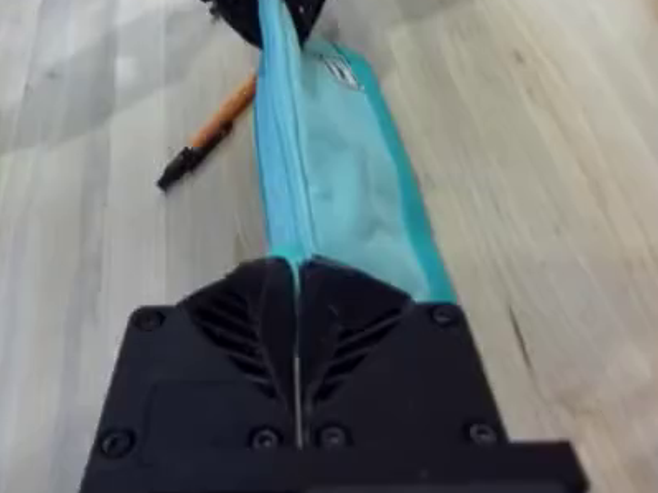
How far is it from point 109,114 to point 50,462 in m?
0.256

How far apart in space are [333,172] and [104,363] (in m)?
0.185

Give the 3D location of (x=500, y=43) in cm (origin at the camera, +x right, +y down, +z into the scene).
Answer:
(10.5, -12.6, 37.5)

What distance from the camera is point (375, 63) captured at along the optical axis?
1.305 feet

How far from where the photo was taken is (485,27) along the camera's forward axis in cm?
38.6

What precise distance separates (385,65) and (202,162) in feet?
0.450

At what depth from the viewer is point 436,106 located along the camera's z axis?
0.365 metres

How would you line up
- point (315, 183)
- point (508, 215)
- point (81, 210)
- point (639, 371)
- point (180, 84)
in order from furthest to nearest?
point (180, 84) → point (81, 210) → point (508, 215) → point (639, 371) → point (315, 183)

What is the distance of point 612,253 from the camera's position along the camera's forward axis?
29.2 centimetres

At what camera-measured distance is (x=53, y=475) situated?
316mm

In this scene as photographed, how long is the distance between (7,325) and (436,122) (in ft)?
0.973

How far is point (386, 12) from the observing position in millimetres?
418

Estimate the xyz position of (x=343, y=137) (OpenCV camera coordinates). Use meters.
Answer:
(0.007, -0.051, 0.283)

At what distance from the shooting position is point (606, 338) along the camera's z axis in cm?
27.4

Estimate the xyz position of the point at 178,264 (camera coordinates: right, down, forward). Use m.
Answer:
(-0.091, 0.011, 0.362)

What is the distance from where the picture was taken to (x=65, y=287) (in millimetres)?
379

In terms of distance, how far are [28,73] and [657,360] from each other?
1.692 feet

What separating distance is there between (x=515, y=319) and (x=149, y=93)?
1.038ft

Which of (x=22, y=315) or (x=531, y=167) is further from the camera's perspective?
(x=22, y=315)

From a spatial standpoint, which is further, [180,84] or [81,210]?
[180,84]

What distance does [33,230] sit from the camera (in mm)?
413

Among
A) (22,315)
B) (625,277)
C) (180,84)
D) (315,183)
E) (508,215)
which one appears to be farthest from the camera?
(180,84)

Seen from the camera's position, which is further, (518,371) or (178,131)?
(178,131)
